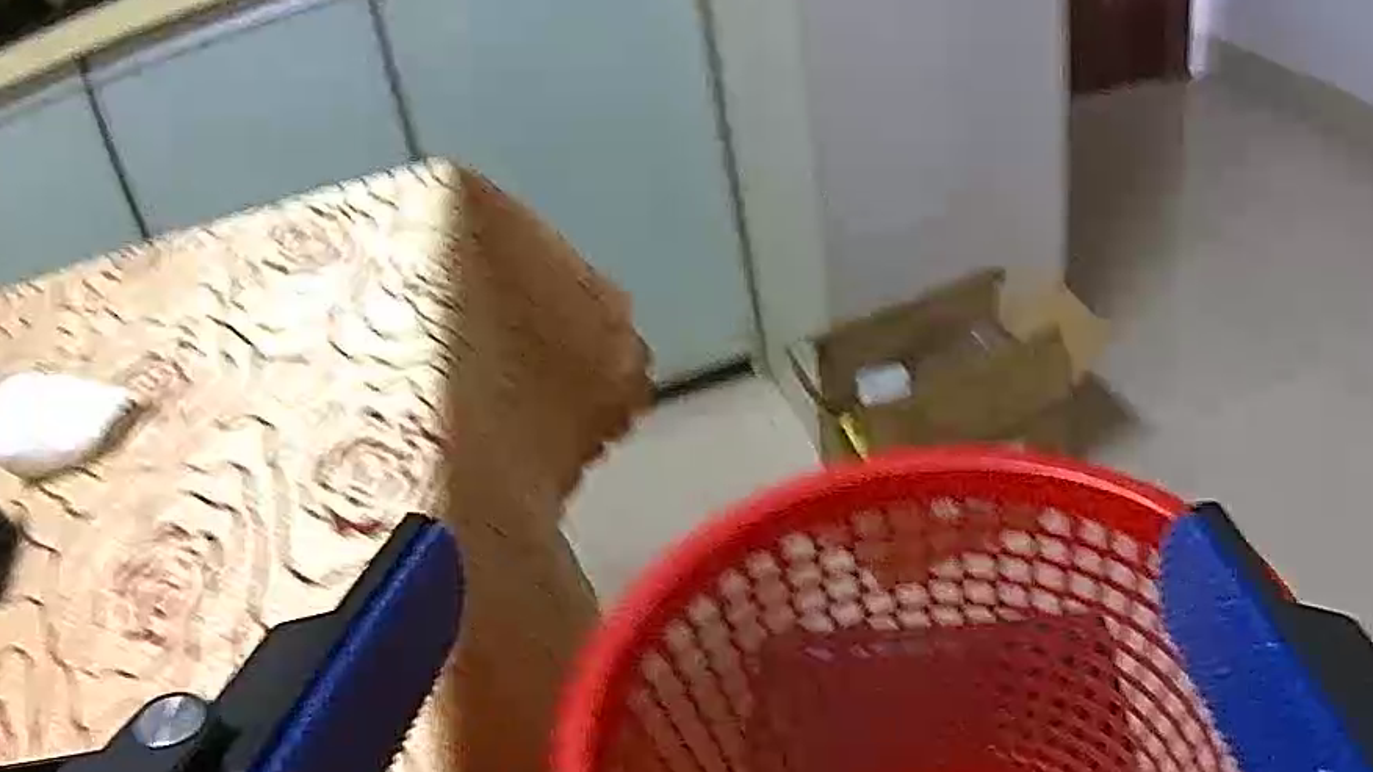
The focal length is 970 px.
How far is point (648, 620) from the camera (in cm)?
26.2
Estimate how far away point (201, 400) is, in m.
0.367
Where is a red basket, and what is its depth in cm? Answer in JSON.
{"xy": [919, 656], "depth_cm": 33.1}
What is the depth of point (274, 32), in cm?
93.0
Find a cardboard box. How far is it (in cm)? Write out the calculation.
Position in the image: (998, 359)
Endpoints: (798, 371), (1098, 356)
Apparent span = √((1098 − 798)² + (371 − 356)²) = 300 px
True span ≈ 33.8 cm
Depth = focal length × true span ÷ apparent span = 970 × 33.8 ÷ 300 = 109.3 cm
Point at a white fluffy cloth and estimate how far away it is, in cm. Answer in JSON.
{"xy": [50, 423], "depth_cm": 32.0}
